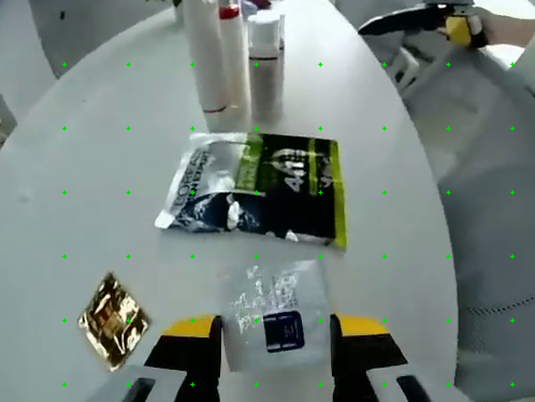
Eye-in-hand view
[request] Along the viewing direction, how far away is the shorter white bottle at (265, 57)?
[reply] ~0.178 m.
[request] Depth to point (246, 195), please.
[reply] ~0.192 m.
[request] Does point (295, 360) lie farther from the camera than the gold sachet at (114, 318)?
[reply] No.
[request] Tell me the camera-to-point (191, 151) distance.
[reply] ~0.225 m.
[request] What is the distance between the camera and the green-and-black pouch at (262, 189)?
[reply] ~0.195 m.
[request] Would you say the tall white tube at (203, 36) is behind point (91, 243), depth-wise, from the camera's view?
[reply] No.
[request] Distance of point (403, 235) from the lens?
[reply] ~0.176 m.
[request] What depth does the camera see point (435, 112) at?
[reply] ~0.257 m.
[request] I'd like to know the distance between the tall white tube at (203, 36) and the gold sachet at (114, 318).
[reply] ~0.239 m.
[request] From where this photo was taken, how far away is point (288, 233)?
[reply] ~0.176 m.
